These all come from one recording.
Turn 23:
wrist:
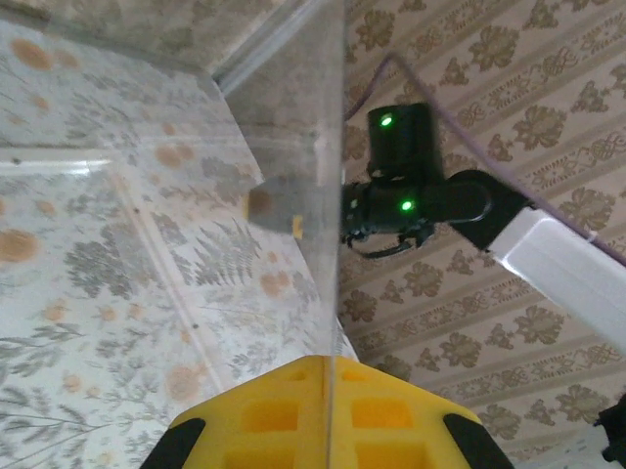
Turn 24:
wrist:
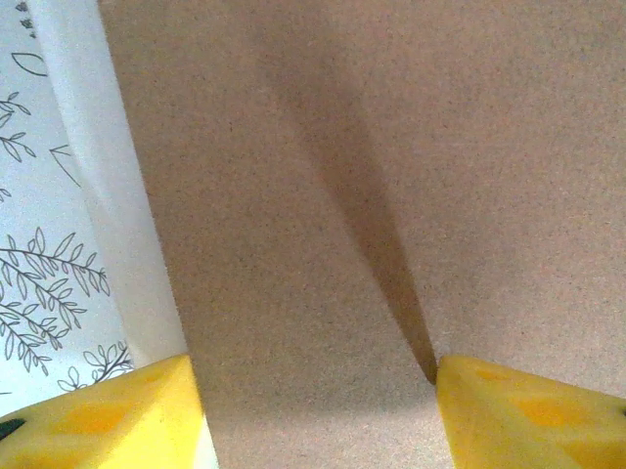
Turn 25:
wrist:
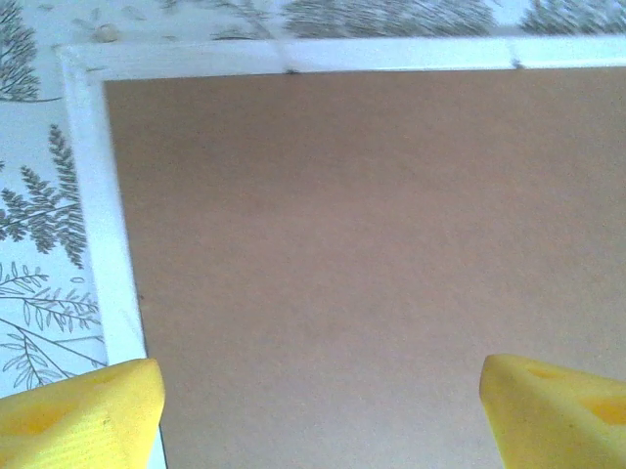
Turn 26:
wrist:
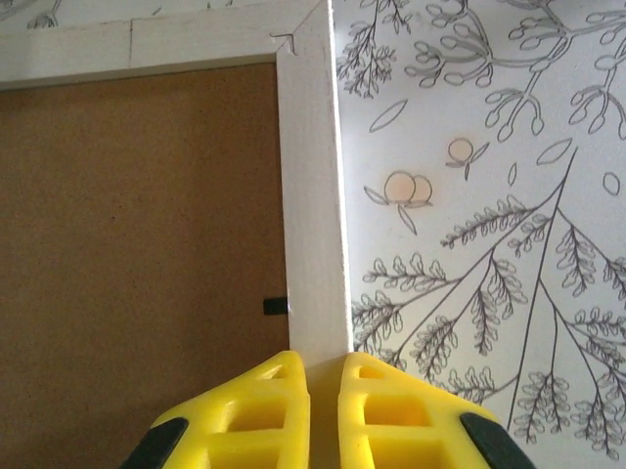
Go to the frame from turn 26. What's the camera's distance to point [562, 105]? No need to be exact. It's about 11 centimeters away.
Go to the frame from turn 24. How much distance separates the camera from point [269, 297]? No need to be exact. It's roughly 10 centimeters from the lens.
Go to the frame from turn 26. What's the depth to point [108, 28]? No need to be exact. The camera is 11 centimeters from point [108, 28].
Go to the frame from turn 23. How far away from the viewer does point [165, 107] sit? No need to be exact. 58 centimeters from the camera.
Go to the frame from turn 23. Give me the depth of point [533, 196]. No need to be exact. Depth: 59 centimeters.
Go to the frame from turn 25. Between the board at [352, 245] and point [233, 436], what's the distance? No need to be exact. Close to 11 centimeters.
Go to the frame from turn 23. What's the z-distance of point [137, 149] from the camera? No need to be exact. It's 49 centimeters away.
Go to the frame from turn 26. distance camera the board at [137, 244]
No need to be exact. The camera is 11 centimeters from the board at [137, 244].
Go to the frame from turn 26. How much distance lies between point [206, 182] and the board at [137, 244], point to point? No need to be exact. Just about 3 centimeters.
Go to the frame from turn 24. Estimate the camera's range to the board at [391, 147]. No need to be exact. Approximately 9 centimeters.
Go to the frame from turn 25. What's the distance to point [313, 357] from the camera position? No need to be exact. I'd estimate 19 centimeters.
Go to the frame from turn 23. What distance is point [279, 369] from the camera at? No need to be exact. The camera is 8 centimeters from point [279, 369].
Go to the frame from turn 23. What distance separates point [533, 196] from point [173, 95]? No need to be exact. I'd say 59 centimeters.
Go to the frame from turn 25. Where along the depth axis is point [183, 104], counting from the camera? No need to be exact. About 17 centimeters from the camera.
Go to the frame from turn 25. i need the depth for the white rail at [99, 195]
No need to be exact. The camera is 17 centimeters from the white rail at [99, 195].
